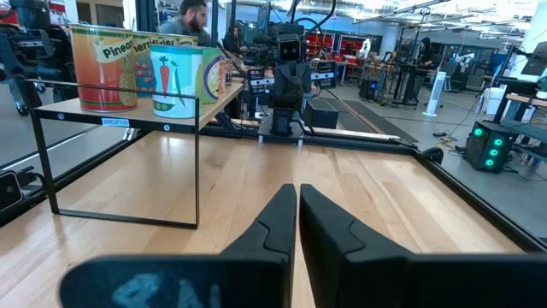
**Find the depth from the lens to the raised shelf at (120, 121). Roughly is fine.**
~0.33 m.

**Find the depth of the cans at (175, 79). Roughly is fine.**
~0.33 m.

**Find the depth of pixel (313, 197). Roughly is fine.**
~0.09 m.

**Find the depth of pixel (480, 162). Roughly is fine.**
~3.08 m.

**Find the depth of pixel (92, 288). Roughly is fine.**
~0.03 m.

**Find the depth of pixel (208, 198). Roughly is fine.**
~0.46 m.

